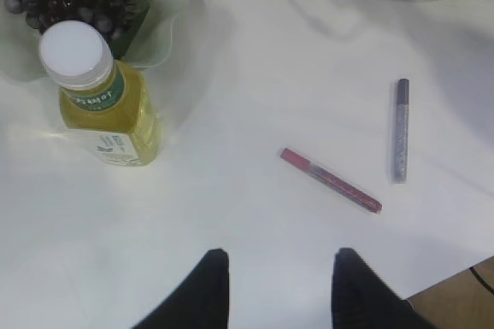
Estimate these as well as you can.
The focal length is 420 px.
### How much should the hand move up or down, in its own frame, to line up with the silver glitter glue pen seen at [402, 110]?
down: 4.8 cm

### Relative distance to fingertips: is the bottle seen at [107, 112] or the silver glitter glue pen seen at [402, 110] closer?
the bottle

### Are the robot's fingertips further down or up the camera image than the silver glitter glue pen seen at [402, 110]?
down

